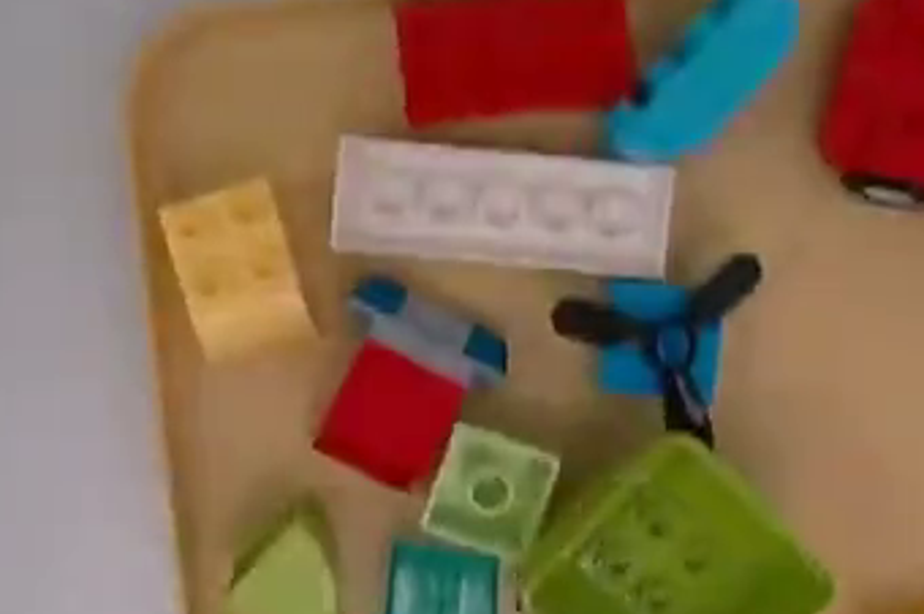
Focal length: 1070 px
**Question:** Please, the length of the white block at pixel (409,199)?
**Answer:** Roughly 9.7 cm.

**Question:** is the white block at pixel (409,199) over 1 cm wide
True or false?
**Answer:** true

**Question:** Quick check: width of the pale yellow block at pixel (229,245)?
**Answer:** Just about 3.1 cm.

